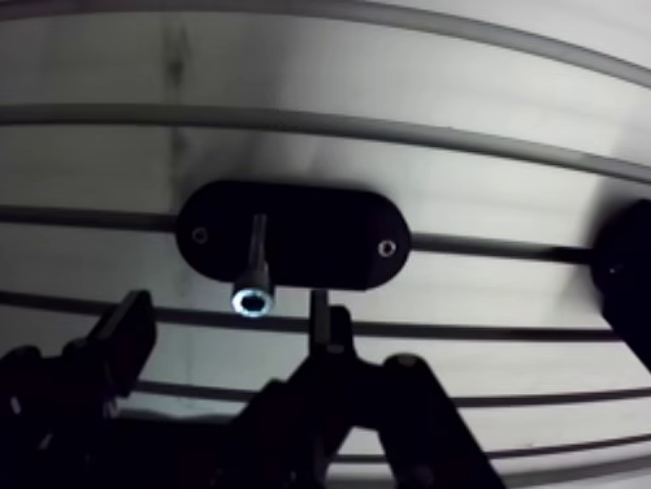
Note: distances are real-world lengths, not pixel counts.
The estimated distance from the point at column 409, row 86 to the point at column 637, row 111 is 12.1 centimeters.
The estimated distance from the point at column 426, row 325 to the point at column 293, row 39 is 15.9 centimeters.
The estimated distance from the point at column 498, row 373 to the point at column 312, row 323 is 16.8 centimeters.
